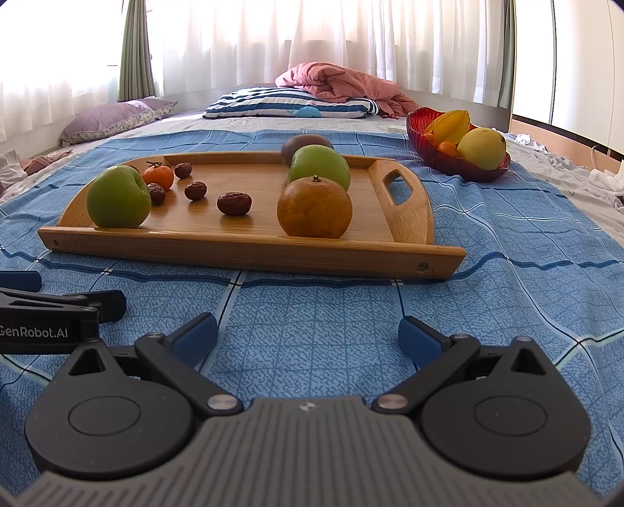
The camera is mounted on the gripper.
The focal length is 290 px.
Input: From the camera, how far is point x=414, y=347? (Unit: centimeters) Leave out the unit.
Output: 11.3
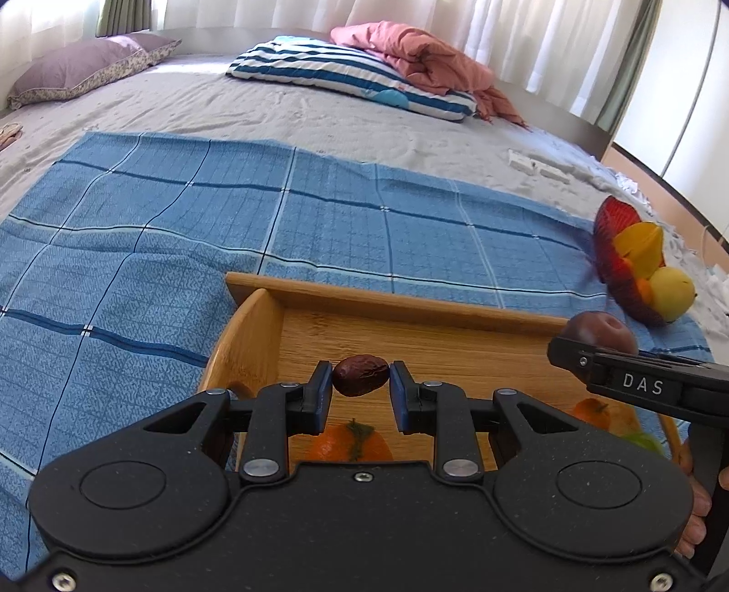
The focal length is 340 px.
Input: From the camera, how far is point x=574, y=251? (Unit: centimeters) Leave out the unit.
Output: 43.2
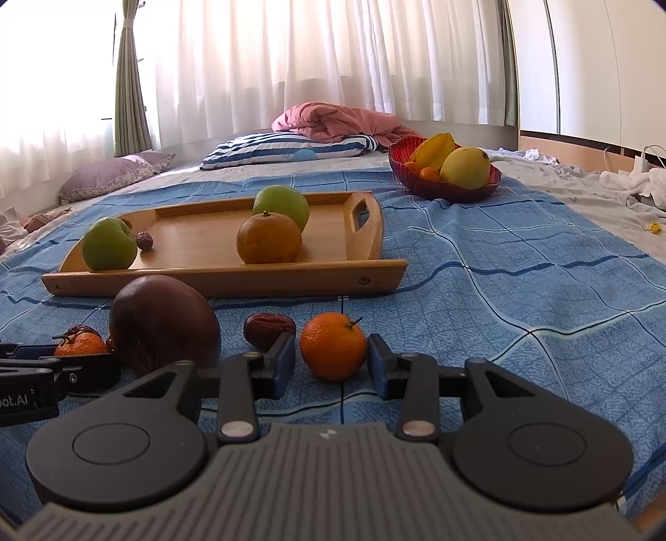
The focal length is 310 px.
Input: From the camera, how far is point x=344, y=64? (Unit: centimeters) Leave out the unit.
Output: 147.1
